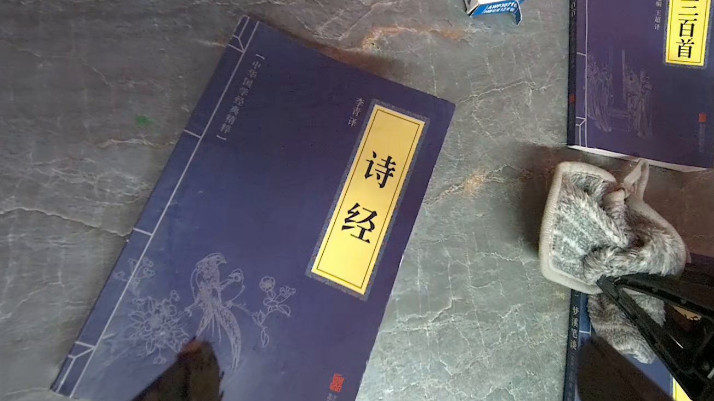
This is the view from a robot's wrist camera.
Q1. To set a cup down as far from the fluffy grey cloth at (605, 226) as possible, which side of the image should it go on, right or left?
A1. left

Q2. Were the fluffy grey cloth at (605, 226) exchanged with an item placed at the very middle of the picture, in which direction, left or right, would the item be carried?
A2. right

